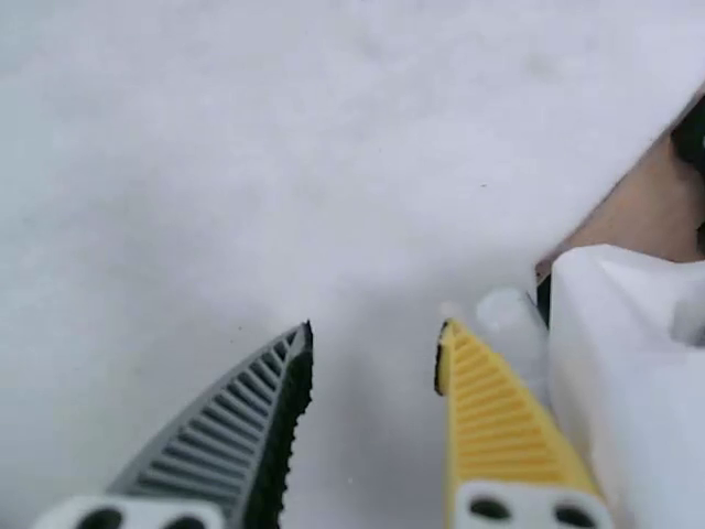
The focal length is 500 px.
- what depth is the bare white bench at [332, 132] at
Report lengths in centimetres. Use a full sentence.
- The bare white bench at [332, 132] appears at a camera distance of 15.4 cm.
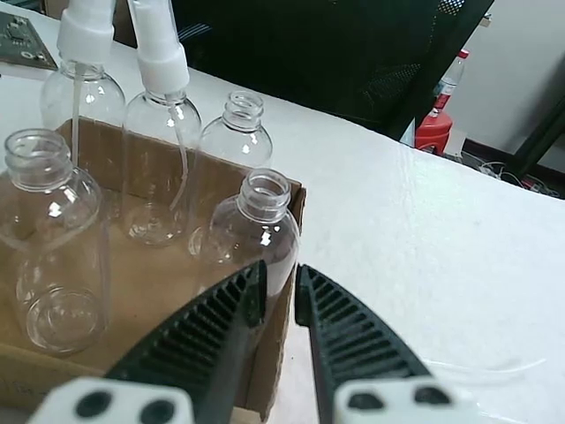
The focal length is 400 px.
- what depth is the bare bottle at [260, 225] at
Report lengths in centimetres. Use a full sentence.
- The bare bottle at [260, 225] appears at a camera distance of 15.1 cm.
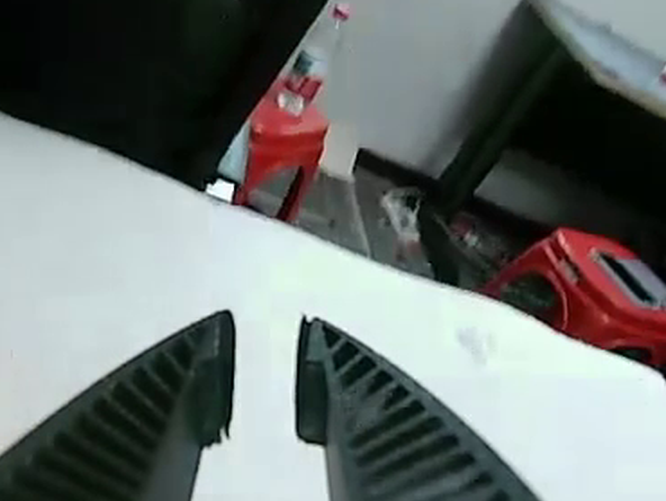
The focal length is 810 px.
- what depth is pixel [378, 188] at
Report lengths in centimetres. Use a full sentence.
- Pixel [378, 188] appears at a camera distance of 254.8 cm.
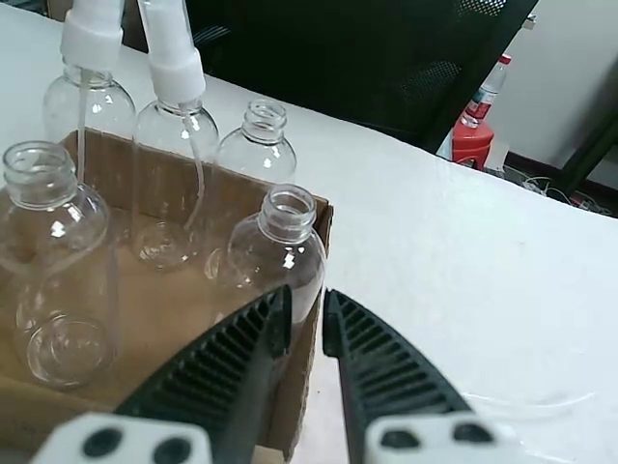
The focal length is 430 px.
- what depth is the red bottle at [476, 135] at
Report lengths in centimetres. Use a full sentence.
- The red bottle at [476, 135] appears at a camera distance of 139.2 cm.
